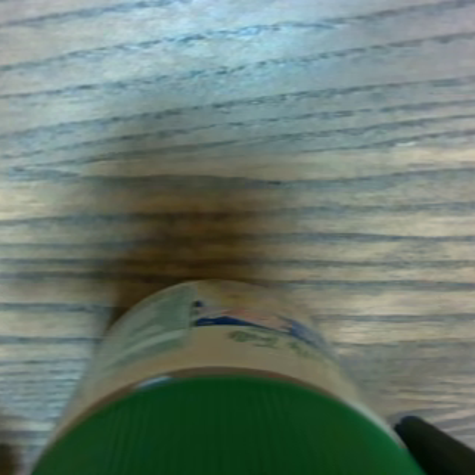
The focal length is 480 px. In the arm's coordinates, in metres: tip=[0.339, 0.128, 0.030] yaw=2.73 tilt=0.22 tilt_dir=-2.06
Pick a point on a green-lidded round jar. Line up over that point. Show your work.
Green-lidded round jar: at (219, 435)
Spot straight below the gripper: (191, 362)
Gap right in the picture ~ 0.003 m
Gap up in the picture ~ 0.019 m (as if seen from straight overhead; perspective puts the point's pixel below the landing spot)
Picture right, in the arm's axes = (cos(yaw), sin(yaw)) = (cos(2.73), sin(2.73)) = (-0.916, 0.400)
Picture up, in the arm's axes = (-sin(yaw), cos(yaw)) = (-0.400, -0.916)
Move = gap right * picture right + gap up * picture up = 0.003 * (-0.916, 0.400) + 0.019 * (-0.400, -0.916) = (-0.010, -0.016) m
Target = tip + move = (0.339, 0.128) + (-0.010, -0.016) = (0.329, 0.112) m
Length of the move = sqrt((-0.010)**2 + (-0.016)**2) = 0.019 m
Lined up already (within 0.02 m)? 0.019 < 0.02, so yes
